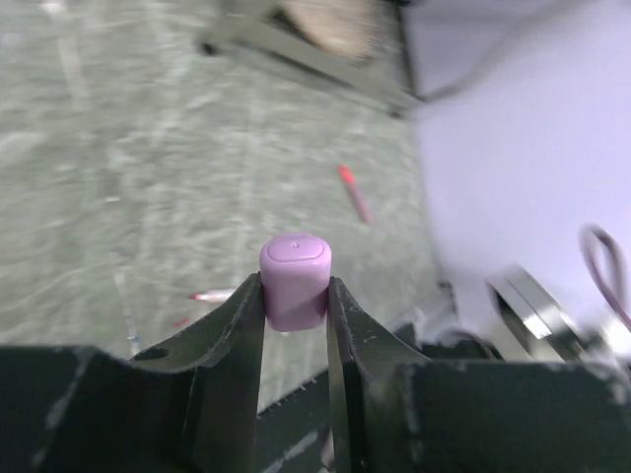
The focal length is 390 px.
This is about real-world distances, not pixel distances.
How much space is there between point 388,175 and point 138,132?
435 mm

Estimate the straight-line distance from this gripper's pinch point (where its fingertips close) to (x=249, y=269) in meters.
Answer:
0.30

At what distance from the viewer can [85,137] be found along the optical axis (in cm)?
32.1

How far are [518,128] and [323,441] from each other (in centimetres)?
60.6

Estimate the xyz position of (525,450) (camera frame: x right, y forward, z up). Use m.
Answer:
(0.016, 0.029, -0.016)

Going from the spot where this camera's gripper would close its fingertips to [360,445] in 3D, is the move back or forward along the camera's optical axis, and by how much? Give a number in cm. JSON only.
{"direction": "back", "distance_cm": 8.9}

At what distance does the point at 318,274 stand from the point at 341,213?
0.44 metres

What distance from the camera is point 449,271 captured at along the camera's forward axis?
2.680 feet

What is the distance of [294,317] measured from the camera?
13.9 centimetres

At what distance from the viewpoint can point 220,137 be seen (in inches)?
16.59

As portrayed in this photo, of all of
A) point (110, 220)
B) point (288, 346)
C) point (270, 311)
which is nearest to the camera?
point (270, 311)

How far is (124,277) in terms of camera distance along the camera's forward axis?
337 mm

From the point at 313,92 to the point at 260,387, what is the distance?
0.40 m

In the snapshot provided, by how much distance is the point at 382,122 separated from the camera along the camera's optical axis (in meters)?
0.67

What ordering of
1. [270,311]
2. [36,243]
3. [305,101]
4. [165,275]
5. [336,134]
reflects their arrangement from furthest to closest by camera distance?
[336,134], [305,101], [165,275], [36,243], [270,311]

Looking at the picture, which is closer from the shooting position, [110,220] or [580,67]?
[110,220]

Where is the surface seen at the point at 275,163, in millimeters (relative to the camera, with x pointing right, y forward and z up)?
(-48, 479, 94)

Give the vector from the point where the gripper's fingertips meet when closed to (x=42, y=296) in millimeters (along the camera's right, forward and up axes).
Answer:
(-201, 142, -26)

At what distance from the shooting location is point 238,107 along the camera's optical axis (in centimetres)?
44.3

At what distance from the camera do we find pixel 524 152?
68.1 centimetres

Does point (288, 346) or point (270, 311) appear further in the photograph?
point (288, 346)

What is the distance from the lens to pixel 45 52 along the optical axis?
0.30 meters

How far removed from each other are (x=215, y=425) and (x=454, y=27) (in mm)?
830

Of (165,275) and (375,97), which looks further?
(375,97)

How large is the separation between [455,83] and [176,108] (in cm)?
56.6

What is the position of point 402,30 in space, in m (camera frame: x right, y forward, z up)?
(0.157, 0.680, 0.372)

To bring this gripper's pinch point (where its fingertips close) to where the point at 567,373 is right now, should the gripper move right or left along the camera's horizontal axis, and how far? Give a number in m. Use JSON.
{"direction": "right", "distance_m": 0.028}
